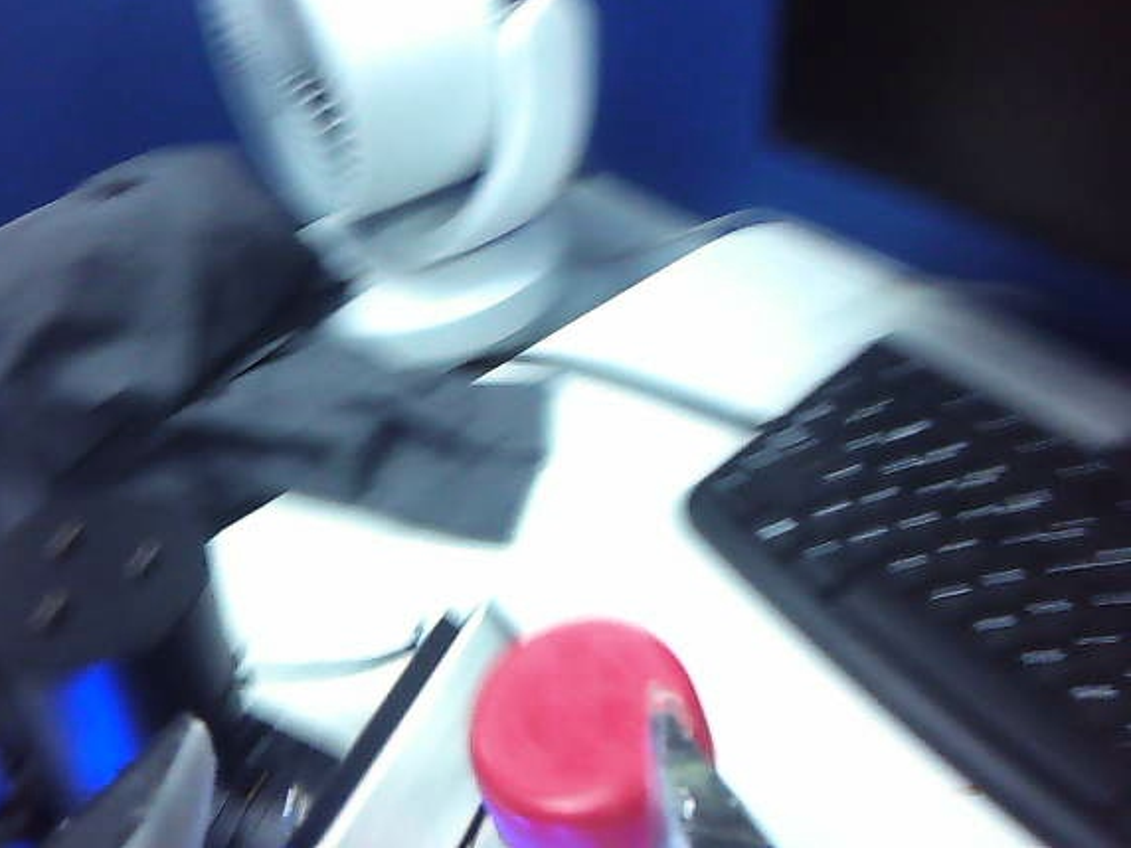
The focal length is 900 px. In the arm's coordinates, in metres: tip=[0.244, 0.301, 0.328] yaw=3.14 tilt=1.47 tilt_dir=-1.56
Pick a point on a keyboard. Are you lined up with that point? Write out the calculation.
Keyboard: pixel (954, 574)
Where the gripper would land if lowered straight down: below the image
Gap right in the image ≈ 0.160 m
Gap up in the image ≈ 0.189 m
Image right, in the arm's axes = (cos(yaw), sin(yaw)) = (cos(3.14), sin(3.14)) = (-1.000, 0.002)
Image up, in the arm's axes = (-sin(yaw), cos(yaw)) = (-0.002, -1.000)
Move = gap right · image right + gap up · image up = 0.160 · (-1.000, 0.002) + 0.189 · (-0.002, -1.000) = (-0.160, -0.189) m
Goal = tip + move = (0.244, 0.301) + (-0.160, -0.189) = (0.084, 0.112) m
Length of the move = √((-0.160)² + (-0.189)²) = 0.248 m
Lined up (within 0.02 m)? 0.248 ≥ 0.02, so no
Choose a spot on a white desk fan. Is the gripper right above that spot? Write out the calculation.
White desk fan: pixel (390, 97)
Where the gripper would land if lowered straight down: below the image
Gap right in the image ≈ -0.073 m
Gap up in the image ≈ 0.412 m
Image right, in the arm's axes = (cos(yaw), sin(yaw)) = (cos(3.14), sin(3.14)) = (-1.000, 0.002)
Image up, in the arm's axes = (-sin(yaw), cos(yaw)) = (-0.002, -1.000)
Move = gap right · image right + gap up · image up = -0.073 · (-1.000, 0.002) + 0.412 · (-0.002, -1.000) = (0.072, -0.412) m
Goal = tip + move = (0.244, 0.301) + (0.072, -0.412) = (0.316, -0.111) m
Length of the move = √(0.072² + (-0.412)²) = 0.418 m
Lined up (within 0.02 m)? 0.418 ≥ 0.02, so no
